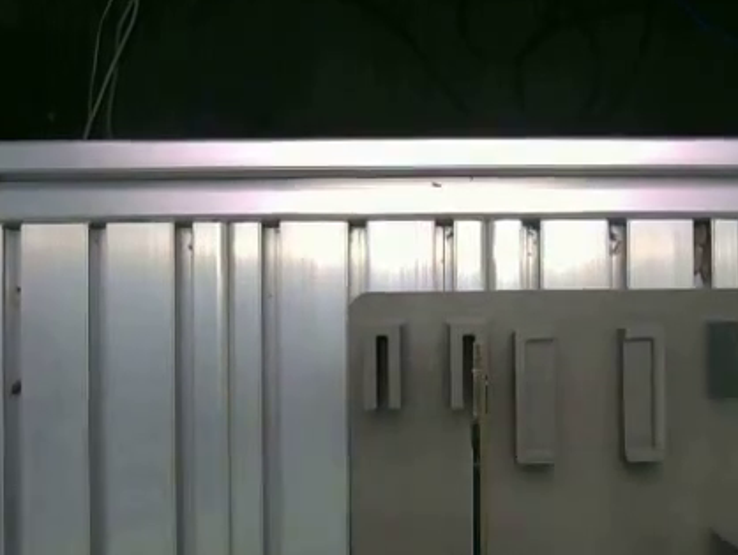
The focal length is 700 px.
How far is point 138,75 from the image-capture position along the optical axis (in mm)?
1225

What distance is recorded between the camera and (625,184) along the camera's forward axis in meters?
0.317

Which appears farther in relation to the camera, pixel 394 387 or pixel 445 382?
pixel 445 382

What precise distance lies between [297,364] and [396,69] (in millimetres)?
942

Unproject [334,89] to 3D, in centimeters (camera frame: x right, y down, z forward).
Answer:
(-5.4, -30.9, 118.7)

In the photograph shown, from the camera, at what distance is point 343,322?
322 millimetres

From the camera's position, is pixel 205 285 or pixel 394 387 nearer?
pixel 394 387

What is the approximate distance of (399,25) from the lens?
1.186 m

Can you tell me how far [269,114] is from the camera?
1195mm

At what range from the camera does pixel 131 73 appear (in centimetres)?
122.7

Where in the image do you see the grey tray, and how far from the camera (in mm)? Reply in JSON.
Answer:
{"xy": [583, 508], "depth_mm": 299}

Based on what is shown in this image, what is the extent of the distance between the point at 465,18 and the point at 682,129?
1.331ft

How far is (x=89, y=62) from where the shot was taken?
123.7cm

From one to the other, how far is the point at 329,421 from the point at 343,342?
0.037 meters

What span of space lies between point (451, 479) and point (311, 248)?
123 mm

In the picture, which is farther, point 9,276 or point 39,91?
point 39,91

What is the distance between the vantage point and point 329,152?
329mm

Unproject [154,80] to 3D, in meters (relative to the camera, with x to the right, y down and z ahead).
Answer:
(-0.352, -0.325, 1.221)
